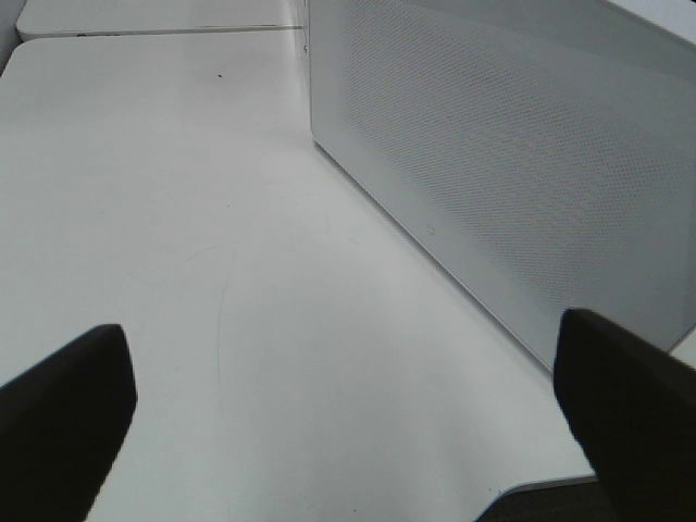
1. Estimate the camera's range to the white table at <164, 218>. Roughly is fine.
49cm.
2. Distance of the perforated white panel at <511, 163> from the lens? Roughly is fine.
33cm.
3. Work out which of pixel <644, 301> and pixel <686, 470> is closer to the camera.
Pixel <686, 470>.
